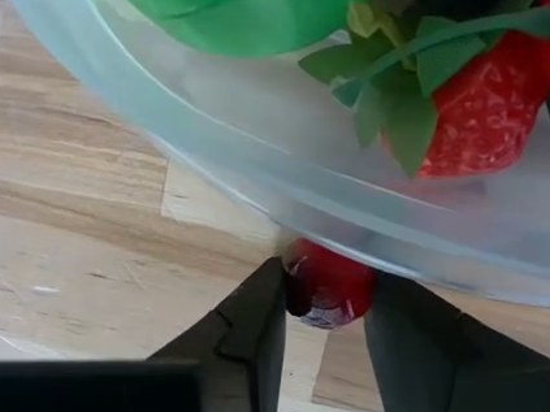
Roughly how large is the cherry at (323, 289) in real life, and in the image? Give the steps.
True size ≈ 2.0 cm
Opposite edges: (288, 273), (368, 309)
Apparent size = √((368 − 288)² + (309 − 273)²) = 88 px
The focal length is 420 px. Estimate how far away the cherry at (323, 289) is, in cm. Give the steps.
Distance = focal length × true size / apparent size = 420 × 2.0 / 88 = 9.5 cm
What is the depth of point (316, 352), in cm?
10.9
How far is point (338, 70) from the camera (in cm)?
7.1
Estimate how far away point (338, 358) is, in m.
0.109
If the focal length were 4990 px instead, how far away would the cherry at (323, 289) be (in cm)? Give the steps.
Distance = focal length × true size / apparent size = 4990 × 2.0 / 88 = 113.4 cm
